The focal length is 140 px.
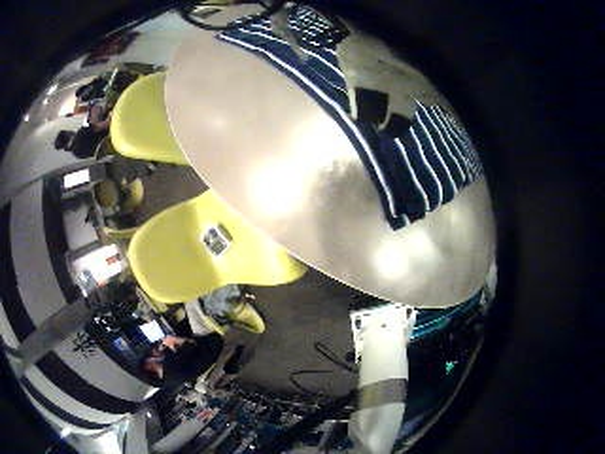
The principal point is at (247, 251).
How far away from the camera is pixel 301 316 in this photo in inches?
45.64

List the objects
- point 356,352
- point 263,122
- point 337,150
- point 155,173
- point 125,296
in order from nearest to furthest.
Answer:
point 337,150
point 263,122
point 356,352
point 155,173
point 125,296

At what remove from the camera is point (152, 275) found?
565mm

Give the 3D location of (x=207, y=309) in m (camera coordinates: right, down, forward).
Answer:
(-0.347, 0.510, 1.175)

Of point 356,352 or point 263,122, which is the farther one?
point 356,352

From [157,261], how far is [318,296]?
1.098m

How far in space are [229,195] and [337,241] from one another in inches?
6.14

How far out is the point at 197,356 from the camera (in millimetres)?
868

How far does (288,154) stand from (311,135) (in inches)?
1.31

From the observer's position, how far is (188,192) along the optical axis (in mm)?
1362

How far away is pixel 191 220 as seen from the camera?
69.2 centimetres

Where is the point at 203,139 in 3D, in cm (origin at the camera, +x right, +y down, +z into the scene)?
(-6.8, -17.9, 18.2)

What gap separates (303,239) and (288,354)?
186.4 centimetres

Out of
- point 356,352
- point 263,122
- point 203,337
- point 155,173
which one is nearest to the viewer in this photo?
point 263,122

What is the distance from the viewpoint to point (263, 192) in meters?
0.170

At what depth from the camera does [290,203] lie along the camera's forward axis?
0.158 meters

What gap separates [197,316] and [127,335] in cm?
360.2

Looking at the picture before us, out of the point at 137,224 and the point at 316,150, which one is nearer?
the point at 316,150

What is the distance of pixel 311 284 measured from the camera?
1006 mm

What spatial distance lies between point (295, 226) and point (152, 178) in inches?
90.98

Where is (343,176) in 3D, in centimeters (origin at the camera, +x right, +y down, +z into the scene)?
(9.9, -7.7, 11.6)

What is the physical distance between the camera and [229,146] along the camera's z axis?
0.547 ft

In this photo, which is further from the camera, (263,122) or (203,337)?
(203,337)
